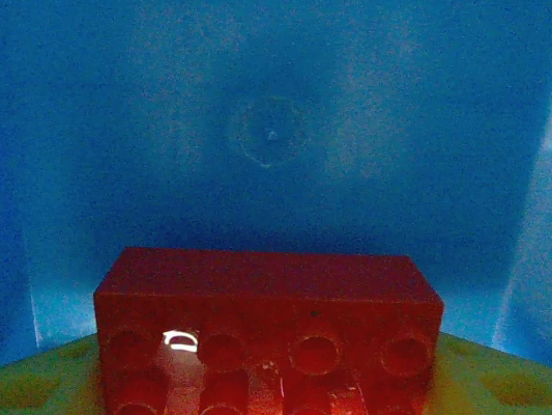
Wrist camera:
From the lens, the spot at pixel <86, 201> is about 9.7 centimeters away.
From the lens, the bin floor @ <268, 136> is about 9.3 centimeters away.
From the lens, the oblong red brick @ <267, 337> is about 7.3 centimeters away.
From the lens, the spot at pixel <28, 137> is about 9.2 centimeters away.
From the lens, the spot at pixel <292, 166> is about 9.6 centimeters away.
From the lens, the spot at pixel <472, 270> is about 10.4 centimeters away.
